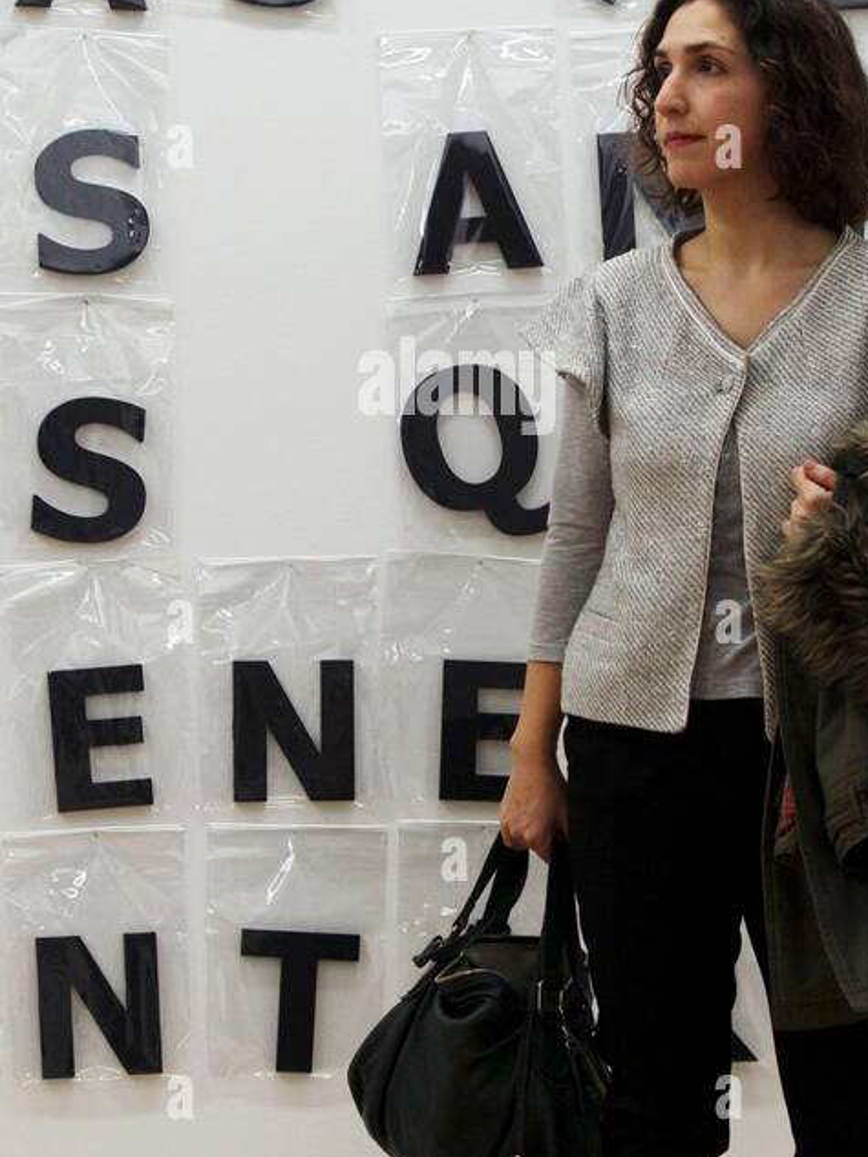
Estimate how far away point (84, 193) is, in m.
2.422
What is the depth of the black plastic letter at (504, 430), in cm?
242.2
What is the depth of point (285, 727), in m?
2.428
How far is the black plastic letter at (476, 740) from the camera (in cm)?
241.2
